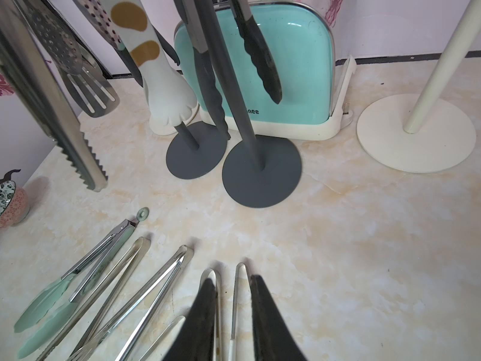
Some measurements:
Is the mint toaster left or right of the gripper, and by how much? No need to be exact. Don't use digits. Right seven centimetres
Robot self-check: advance 50 centimetres in gripper direction; still short of the mint toaster? True or false? False
vertical offset, wrist-cam image, gripper line to the mint toaster
No need to be exact. Don't use digits. Up twelve centimetres
